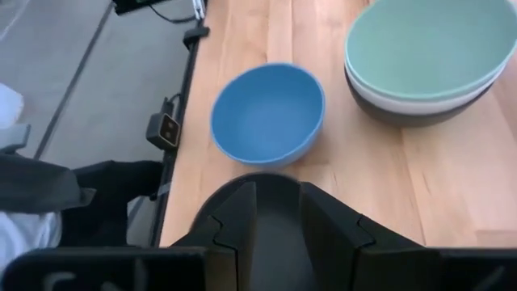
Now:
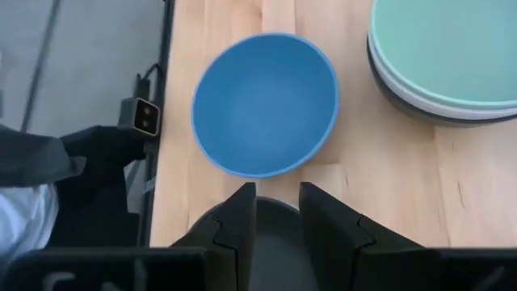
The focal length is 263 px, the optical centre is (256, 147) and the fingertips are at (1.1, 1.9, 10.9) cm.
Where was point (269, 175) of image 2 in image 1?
[270, 161]
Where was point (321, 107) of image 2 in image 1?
[311, 115]
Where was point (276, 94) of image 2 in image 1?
[276, 111]
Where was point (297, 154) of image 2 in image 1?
[290, 148]
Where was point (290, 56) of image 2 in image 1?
[287, 80]
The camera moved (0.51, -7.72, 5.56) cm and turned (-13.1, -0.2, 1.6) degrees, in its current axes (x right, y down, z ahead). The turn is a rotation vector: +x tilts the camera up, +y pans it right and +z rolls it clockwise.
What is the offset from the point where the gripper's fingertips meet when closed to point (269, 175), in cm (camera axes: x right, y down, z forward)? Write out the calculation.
Match in image 1: (270, 161)
Lens distortion: small
With the camera's turn undone = (270, 161) rotated by (13.1, 0.2, -1.6) degrees = (271, 100)
Disparity in y = 100 − 175 = -75 px
Pixels from centre = 100 − 147 = -47 px
Depth = (focal length × move down − pixels from centre × move ahead) / disparity = (263 × (-7.72) − (-47) × 5.56) / (-75) = (-2030.36 − (-261.32)) / (-75) = -1769.04 / (-75) = 23.6 cm
Right of the camera = (x − centre x) × depth / focal length = (269 − 256) × 23.6 / 263 = 1.2 cm
Down from the camera = (y − centre y) × depth / focal length = (175 − 147) × 23.6 / 263 = 2.5 cm
Offset = (right, down, depth) − fingertips = (1.2, 2.5, 23.6) − (1.1, 1.9, 10.9) = (0.1, 0.6, 12.7) cm
Would closing now pinch that exact spot? no
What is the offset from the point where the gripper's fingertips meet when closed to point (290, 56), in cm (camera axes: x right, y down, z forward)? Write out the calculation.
Match in image 1: (287, 80)
Lens distortion: small
With the camera's turn undone = (287, 80) rotated by (13.1, 0.2, -1.6) degrees = (288, 10)
Disparity in y = 10 − 56 = -46 px
Pixels from centre = 10 − 147 = -137 px
Depth = (focal length × move down − pixels from centre × move ahead) / disparity = (263 × (-7.72) − (-137) × 5.56) / (-46) = (-2030.36 − (-761.72)) / (-46) = -1268.64 / (-46) = 27.6 cm
Right of the camera = (x − centre x) × depth / focal length = (290 − 256) × 27.6 / 263 = 3.6 cm
Down from the camera = (y − centre y) × depth / focal length = (56 − 147) × 27.6 / 263 = -9.5 cm
Offset = (right, down, depth) − fingertips = (3.6, -9.5, 27.6) − (1.1, 1.9, 10.9) = (2.5, -11.4, 16.7) cm
Would closing now pinch that exact spot? no
